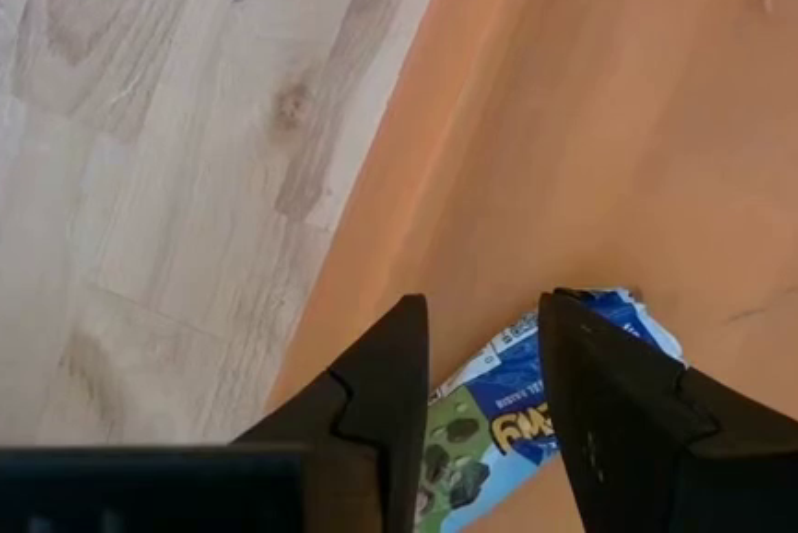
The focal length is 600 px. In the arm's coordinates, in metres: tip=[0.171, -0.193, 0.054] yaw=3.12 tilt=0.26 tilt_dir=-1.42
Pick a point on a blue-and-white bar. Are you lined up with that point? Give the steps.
Blue-and-white bar: at (520, 419)
Going straight down, the gripper lands at: (469, 250)
Offset right in the image: about 0.013 m
Offset up in the image: about -0.041 m
Image right, in the arm's axes = (cos(yaw), sin(yaw)) = (cos(3.12), sin(3.12)) = (-1.000, 0.022)
Image up, in the arm's axes = (-sin(yaw), cos(yaw)) = (-0.022, -1.000)
Move = offset right * image right + offset up * image up = 0.013 * (-1.000, 0.022) + (-0.041) * (-0.022, -1.000) = (-0.012, 0.041) m
Target = tip + move = (0.171, -0.193) + (-0.012, 0.041) = (0.159, -0.152) m
Length of the move = sqrt((-0.012)^2 + 0.041^2) = 0.043 m
Lined up (within 0.02 m)? 0.043 >= 0.02, so no
